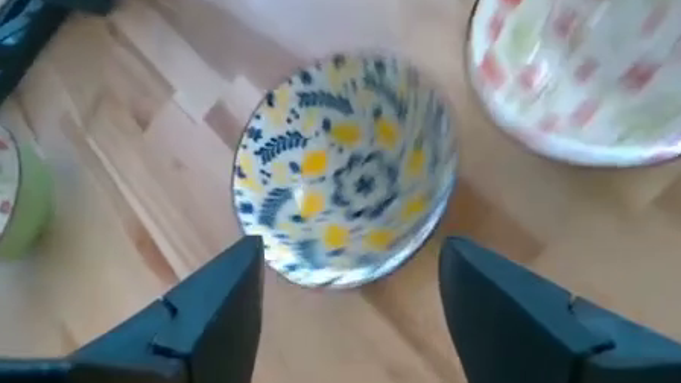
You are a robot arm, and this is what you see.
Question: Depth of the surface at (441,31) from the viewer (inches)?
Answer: It's 11.9 inches away.

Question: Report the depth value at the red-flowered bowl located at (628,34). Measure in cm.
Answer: Depth: 25.4 centimeters.

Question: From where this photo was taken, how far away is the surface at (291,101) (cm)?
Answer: Estimated at 28.3 centimeters.

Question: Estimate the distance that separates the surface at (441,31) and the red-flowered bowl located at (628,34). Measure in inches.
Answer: Approximately 3.9 inches.

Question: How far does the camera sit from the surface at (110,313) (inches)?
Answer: Looks like 14.0 inches.

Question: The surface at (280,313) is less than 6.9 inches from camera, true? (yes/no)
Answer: No

